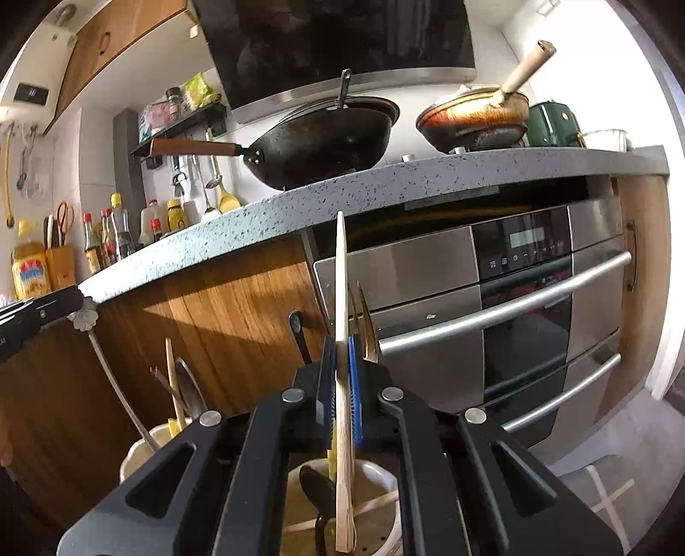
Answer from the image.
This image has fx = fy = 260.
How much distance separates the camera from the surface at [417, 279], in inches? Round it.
12in.
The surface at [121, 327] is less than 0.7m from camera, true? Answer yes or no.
Yes.
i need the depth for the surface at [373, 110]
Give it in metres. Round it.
0.44m.
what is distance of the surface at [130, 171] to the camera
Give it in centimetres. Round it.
74cm.
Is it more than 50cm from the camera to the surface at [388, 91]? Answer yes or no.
Yes.
